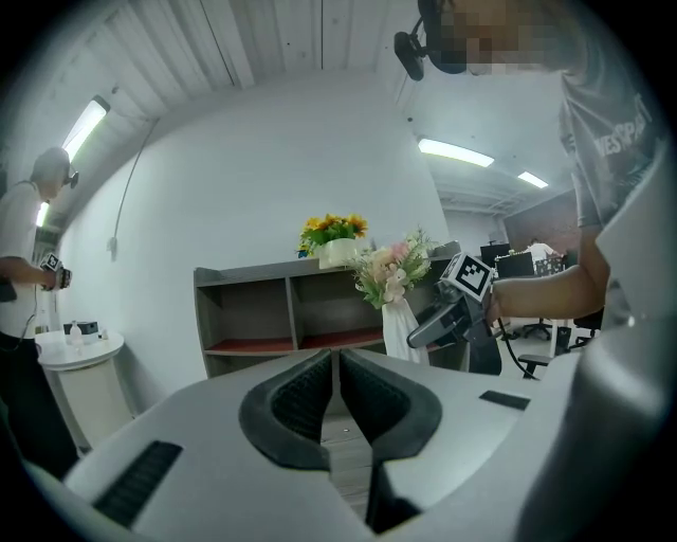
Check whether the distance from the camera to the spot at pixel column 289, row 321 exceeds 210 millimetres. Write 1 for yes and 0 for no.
1
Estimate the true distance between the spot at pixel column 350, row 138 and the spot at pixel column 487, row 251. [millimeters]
3355 millimetres
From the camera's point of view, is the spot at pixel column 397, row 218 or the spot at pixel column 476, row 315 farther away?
the spot at pixel column 397, row 218
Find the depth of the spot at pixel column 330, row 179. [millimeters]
565 millimetres
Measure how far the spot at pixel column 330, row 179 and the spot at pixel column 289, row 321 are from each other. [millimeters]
536 millimetres
